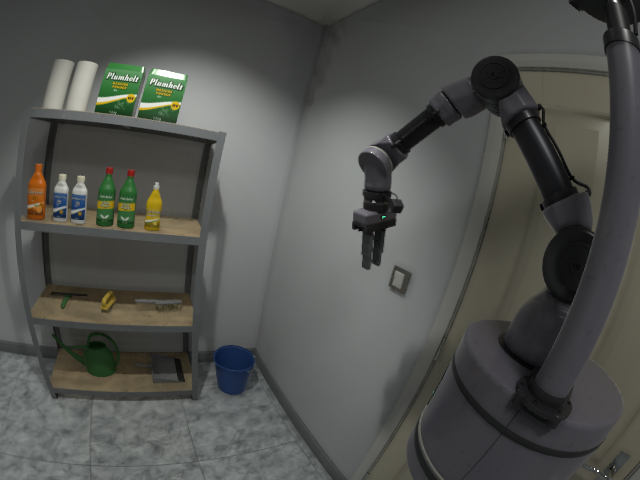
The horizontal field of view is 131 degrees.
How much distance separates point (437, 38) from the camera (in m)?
0.863

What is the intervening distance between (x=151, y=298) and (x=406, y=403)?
1487mm

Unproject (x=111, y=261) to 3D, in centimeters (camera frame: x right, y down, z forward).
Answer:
(-125.5, 12.9, 135.9)

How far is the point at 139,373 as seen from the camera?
4.595 feet

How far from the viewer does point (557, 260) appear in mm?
299

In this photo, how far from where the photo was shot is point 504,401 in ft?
0.827

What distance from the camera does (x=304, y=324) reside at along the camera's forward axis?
4.972 ft

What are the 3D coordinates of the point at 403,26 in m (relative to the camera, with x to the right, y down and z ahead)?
(0.394, -1.008, 1.014)

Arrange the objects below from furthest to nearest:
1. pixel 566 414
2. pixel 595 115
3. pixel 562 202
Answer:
pixel 595 115 → pixel 562 202 → pixel 566 414

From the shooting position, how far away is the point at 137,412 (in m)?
1.195

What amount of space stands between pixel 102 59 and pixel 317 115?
1351 mm

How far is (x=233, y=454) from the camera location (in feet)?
3.843

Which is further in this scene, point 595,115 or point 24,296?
point 24,296

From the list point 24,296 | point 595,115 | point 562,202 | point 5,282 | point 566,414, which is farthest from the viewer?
point 5,282

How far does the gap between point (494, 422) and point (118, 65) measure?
1584 millimetres

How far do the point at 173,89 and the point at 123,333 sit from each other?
60.89 inches

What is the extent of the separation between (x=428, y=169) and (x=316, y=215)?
716 mm

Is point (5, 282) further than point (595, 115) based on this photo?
Yes

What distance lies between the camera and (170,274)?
159.0 centimetres

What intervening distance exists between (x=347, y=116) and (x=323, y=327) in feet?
3.546

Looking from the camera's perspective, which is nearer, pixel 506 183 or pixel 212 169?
pixel 506 183

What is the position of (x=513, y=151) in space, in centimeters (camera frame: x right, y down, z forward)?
(56.7, -25.9, 65.7)

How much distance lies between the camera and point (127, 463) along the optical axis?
0.848 meters
